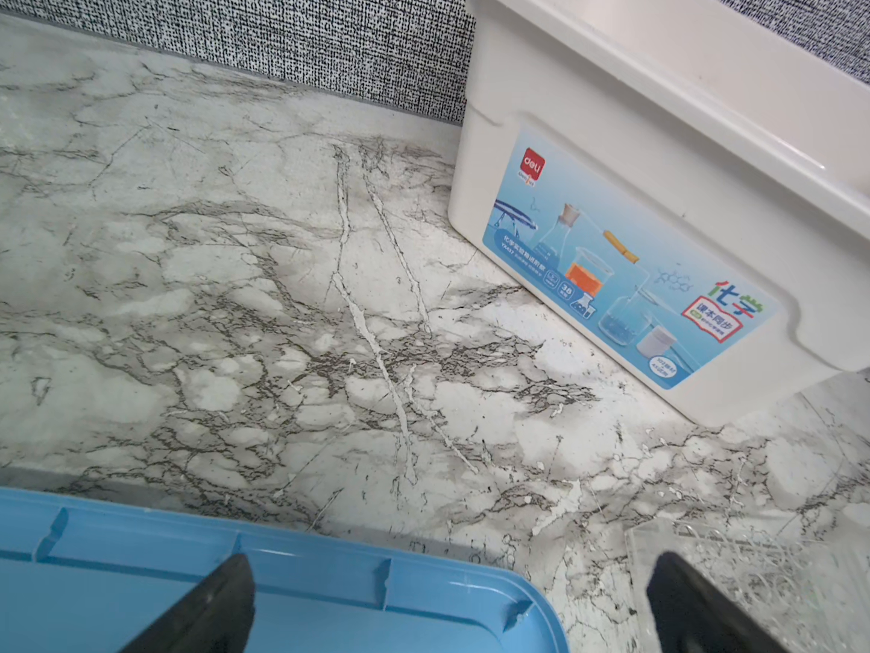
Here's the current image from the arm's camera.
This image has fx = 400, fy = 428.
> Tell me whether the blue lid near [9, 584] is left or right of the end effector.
Left.
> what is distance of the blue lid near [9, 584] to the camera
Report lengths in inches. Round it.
7 inches.
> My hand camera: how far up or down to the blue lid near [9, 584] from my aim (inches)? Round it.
Down 3 inches.
